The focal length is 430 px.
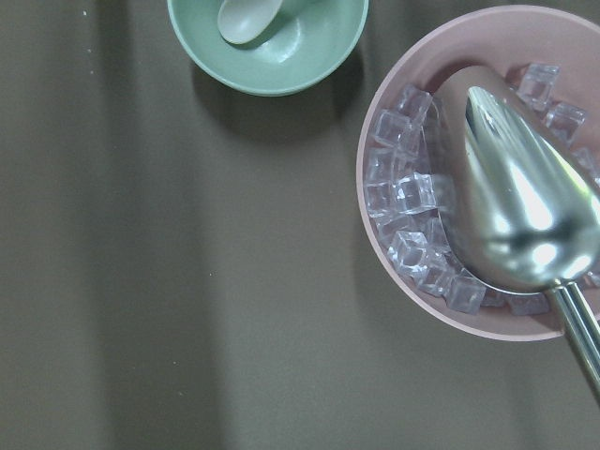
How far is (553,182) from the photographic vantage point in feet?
0.82

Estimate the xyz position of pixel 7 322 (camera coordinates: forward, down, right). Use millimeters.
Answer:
(339, 78, -230)

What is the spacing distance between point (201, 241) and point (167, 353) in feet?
0.30

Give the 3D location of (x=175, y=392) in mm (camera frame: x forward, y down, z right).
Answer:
(344, 134, -99)

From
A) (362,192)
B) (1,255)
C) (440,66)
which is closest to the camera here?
(362,192)

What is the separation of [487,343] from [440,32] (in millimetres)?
243

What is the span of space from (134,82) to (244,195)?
12.3 centimetres

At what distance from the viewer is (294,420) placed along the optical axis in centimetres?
34.7

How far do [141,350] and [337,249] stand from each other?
17.5 centimetres

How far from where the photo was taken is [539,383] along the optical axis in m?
0.35

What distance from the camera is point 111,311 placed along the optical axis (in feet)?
1.12

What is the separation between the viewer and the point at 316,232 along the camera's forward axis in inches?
13.67

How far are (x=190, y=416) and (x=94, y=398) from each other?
77 millimetres

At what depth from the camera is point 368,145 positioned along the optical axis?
272 millimetres

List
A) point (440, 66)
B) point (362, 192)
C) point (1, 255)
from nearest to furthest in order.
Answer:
point (362, 192) → point (440, 66) → point (1, 255)

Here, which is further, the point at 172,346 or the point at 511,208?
the point at 172,346

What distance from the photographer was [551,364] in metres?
0.35

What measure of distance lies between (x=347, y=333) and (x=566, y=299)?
0.16 meters

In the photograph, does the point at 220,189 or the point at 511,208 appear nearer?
the point at 511,208

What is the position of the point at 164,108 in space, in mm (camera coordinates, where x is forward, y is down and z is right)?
(342, -91, -108)

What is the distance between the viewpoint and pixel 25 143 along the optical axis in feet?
1.11

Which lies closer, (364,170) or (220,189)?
(364,170)

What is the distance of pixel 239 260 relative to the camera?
1.132 feet
